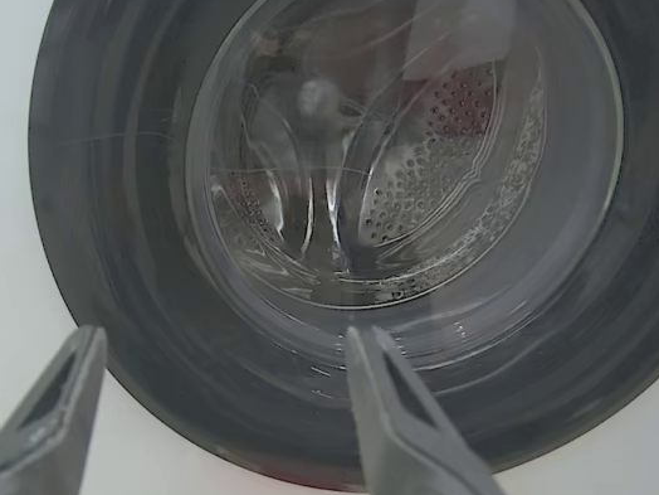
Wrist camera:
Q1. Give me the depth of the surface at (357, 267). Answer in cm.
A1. 48.5

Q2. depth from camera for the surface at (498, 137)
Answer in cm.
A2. 45.8

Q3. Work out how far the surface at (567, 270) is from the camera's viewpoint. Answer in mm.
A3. 483

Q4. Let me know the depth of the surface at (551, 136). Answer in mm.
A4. 458

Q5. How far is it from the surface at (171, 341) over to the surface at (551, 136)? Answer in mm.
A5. 295

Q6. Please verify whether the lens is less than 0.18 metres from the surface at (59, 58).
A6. nope

